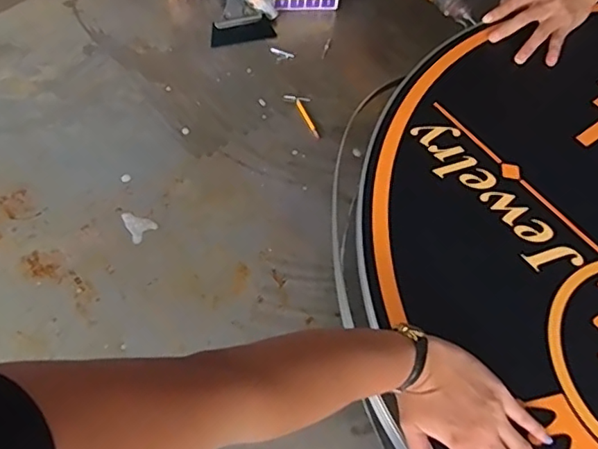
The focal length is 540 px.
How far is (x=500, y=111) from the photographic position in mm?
748

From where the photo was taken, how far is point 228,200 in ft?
2.695

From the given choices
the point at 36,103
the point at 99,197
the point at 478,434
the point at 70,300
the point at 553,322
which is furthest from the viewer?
the point at 36,103

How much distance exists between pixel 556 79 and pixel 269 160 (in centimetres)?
43.2

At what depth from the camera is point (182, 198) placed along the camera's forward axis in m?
0.811

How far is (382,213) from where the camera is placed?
65.4cm

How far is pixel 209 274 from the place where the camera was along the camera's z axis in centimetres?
75.7

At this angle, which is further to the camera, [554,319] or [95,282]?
[95,282]

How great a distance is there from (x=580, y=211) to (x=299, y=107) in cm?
45.1

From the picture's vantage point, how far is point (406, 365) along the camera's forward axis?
1.596 ft

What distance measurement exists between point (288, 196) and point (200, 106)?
0.231m

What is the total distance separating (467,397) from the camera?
0.503m

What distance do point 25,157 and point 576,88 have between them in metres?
0.827

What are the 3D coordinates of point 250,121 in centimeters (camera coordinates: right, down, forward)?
(-8.5, -17.5, 89.1)

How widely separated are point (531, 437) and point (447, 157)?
326 mm

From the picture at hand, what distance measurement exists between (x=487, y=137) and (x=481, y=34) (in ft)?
0.619

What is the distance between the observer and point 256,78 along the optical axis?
940mm

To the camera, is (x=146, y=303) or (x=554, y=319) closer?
(x=554, y=319)

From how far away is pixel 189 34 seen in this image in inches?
38.75

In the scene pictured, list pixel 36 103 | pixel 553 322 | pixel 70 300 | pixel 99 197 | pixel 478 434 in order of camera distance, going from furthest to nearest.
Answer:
1. pixel 36 103
2. pixel 99 197
3. pixel 70 300
4. pixel 553 322
5. pixel 478 434

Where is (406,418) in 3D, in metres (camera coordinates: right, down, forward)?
(0.096, 0.176, 0.518)

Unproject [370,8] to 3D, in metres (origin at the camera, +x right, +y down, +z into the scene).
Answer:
(0.139, -0.434, 1.065)
